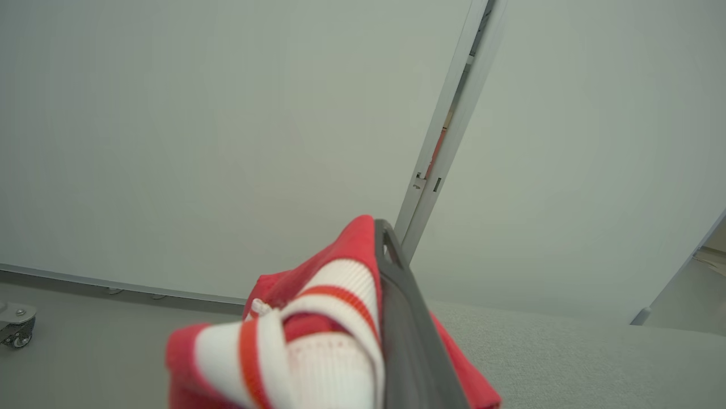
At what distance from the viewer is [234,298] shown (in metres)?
0.737

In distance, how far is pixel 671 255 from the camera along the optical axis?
2.837 ft

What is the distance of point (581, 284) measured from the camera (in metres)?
0.866

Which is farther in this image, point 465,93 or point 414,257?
point 414,257

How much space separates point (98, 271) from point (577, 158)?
120.2 centimetres

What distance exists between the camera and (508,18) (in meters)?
0.528

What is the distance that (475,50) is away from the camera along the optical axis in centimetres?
56.3

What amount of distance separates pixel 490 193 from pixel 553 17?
1.226ft

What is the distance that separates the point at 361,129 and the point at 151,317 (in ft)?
2.338

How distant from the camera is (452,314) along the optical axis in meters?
0.442

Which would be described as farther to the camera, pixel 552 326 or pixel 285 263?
pixel 285 263

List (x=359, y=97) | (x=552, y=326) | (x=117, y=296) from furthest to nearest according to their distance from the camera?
(x=117, y=296), (x=359, y=97), (x=552, y=326)

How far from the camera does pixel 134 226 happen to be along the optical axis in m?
0.623

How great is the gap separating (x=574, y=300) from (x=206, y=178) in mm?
1116

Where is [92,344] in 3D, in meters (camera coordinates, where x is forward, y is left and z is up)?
(0.609, 0.621, -0.272)

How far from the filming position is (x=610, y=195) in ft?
2.417

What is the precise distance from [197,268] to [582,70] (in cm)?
99.1

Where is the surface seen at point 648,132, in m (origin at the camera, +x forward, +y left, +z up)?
(0.667, -0.709, 0.233)

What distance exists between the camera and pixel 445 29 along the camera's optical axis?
0.529 m

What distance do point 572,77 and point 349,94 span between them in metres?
0.484

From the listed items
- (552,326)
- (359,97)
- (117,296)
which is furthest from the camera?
(117,296)

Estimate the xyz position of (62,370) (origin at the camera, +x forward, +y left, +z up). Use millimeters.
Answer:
(540, 625, -301)

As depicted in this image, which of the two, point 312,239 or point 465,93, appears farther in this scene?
point 312,239
